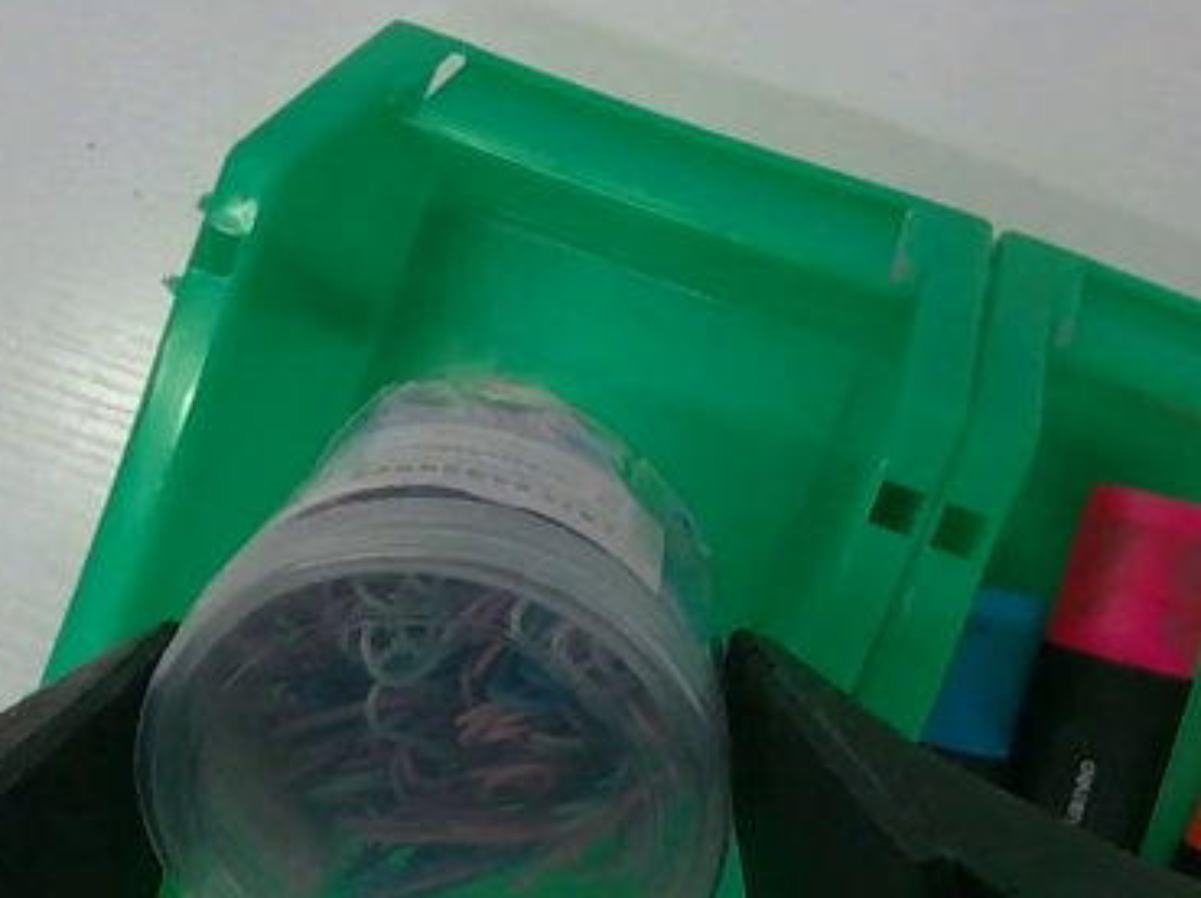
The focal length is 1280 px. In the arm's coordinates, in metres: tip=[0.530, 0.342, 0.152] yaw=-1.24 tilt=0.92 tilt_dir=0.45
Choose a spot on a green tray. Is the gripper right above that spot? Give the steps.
Green tray: at (538, 167)
Spot straight below the gripper: (450, 662)
Offset right in the picture: about -0.001 m
Offset up in the picture: about 0.082 m
Picture right, in the arm's axes = (cos(yaw), sin(yaw)) = (cos(-1.24), sin(-1.24)) = (0.325, -0.946)
Picture up, in the arm's axes = (-sin(yaw), cos(yaw)) = (0.946, 0.325)
Move = offset right * picture right + offset up * picture up = -0.001 * (0.325, -0.946) + 0.082 * (0.946, 0.325) = (0.077, 0.028) m
New position = tip + move = (0.530, 0.342) + (0.077, 0.028) = (0.607, 0.370) m
Length of the move = sqrt(0.077^2 + 0.028^2) = 0.082 m
Lined up (within 0.02 m)? 0.082 >= 0.02, so no
